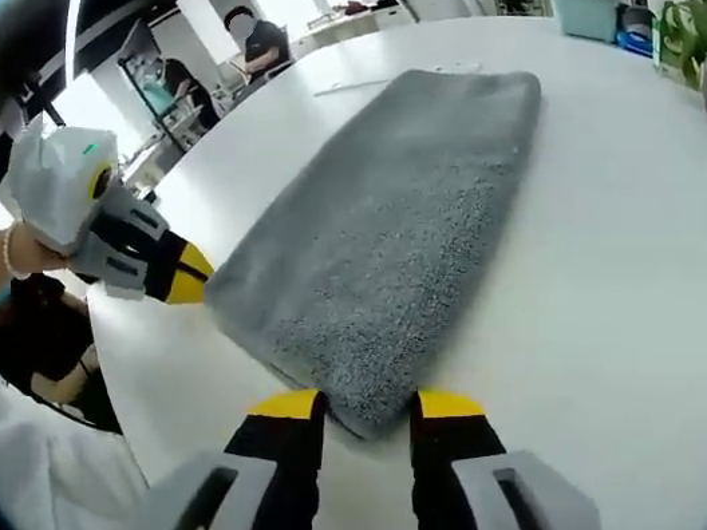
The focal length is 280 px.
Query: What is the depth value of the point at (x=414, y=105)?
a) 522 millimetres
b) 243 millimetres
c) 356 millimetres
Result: b
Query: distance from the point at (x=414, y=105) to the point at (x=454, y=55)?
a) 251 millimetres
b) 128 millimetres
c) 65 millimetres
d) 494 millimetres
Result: a
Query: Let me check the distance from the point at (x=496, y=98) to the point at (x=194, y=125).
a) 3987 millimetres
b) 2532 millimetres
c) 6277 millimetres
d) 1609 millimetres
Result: b
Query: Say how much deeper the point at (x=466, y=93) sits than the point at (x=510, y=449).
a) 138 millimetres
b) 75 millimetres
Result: a
